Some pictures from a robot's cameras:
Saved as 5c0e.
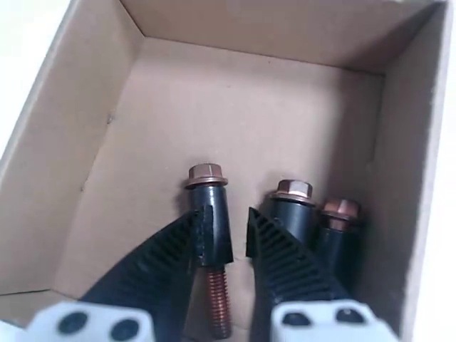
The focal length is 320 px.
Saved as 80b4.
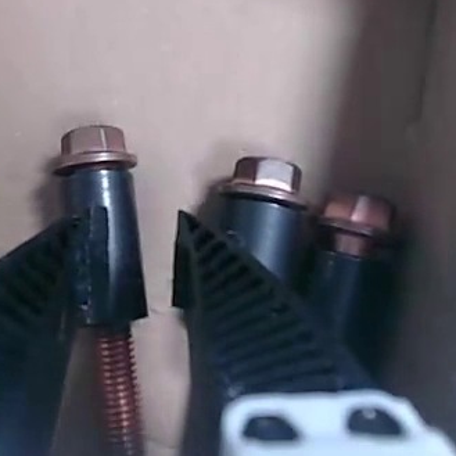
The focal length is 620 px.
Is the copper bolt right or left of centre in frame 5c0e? right
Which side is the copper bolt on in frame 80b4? right
